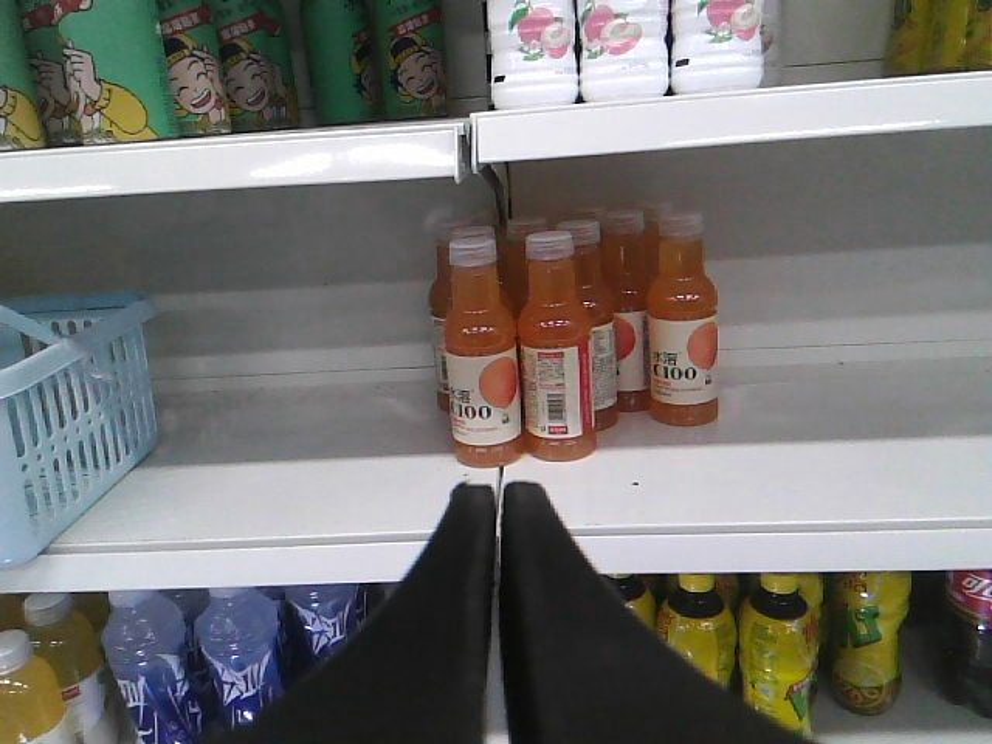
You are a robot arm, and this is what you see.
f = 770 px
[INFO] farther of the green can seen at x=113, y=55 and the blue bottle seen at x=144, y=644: The blue bottle
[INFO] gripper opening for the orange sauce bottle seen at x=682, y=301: 61 mm
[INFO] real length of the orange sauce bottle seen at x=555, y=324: 198 mm
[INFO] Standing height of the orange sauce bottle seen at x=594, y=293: 188 mm
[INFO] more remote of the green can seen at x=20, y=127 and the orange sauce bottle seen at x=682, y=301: The orange sauce bottle
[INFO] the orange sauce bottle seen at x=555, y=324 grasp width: 58 mm
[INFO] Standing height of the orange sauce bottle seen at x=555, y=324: 188 mm
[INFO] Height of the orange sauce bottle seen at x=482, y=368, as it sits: 191 mm
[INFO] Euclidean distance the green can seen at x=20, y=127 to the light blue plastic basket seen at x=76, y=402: 218 mm
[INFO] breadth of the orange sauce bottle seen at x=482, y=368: 60 mm
